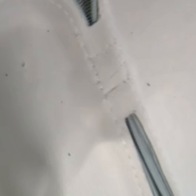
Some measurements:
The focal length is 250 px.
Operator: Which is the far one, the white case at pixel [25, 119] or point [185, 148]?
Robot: point [185, 148]
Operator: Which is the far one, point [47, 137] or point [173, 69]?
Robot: point [173, 69]
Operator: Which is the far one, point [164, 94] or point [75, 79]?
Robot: point [164, 94]
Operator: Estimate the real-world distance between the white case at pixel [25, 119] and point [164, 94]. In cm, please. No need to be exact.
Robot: 7
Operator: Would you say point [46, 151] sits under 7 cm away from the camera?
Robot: no
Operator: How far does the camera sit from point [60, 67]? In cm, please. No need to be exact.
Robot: 12
